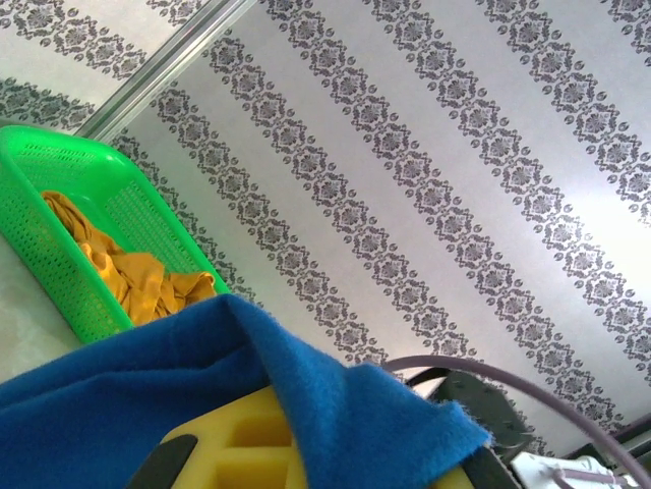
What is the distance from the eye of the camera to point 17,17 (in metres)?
0.479

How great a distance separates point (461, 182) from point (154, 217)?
53.0 cm

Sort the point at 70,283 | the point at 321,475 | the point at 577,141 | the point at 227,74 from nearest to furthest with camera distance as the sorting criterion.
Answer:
the point at 321,475
the point at 70,283
the point at 577,141
the point at 227,74

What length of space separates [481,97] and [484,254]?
0.856 feet

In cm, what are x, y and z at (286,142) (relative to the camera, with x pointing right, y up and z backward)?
(-5.8, 18.8, -71.2)

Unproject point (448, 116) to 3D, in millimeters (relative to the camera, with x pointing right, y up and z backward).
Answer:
(216, 219, -665)

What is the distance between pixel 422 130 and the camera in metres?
0.675

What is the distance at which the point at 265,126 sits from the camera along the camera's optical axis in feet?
2.341

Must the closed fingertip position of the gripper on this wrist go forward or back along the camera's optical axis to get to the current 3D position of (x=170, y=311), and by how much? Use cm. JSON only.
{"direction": "forward", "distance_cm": 48.4}

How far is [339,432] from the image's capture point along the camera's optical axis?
0.065 metres

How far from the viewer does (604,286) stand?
66.9cm

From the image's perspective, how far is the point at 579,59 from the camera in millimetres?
621

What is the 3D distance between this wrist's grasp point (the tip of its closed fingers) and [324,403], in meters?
0.021

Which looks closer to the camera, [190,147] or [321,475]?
[321,475]

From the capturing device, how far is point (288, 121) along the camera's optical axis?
706 millimetres

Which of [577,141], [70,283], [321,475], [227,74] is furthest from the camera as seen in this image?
[227,74]

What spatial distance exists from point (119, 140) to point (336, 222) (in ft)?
1.452

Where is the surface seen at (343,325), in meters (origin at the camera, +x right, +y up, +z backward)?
(0.046, -0.144, -0.745)

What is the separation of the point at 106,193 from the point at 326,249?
394 mm

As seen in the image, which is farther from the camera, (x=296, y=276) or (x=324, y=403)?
(x=296, y=276)

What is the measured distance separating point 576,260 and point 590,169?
150mm

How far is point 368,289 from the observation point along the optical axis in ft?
2.391

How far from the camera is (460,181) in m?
0.678

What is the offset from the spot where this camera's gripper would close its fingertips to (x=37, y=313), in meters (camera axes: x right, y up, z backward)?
(-0.337, -0.044, -0.379)

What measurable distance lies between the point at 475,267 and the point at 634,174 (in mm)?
285

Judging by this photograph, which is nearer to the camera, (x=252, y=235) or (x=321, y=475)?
(x=321, y=475)

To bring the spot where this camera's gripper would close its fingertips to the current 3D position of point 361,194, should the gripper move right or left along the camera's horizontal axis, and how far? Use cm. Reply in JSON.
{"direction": "right", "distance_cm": 7.5}
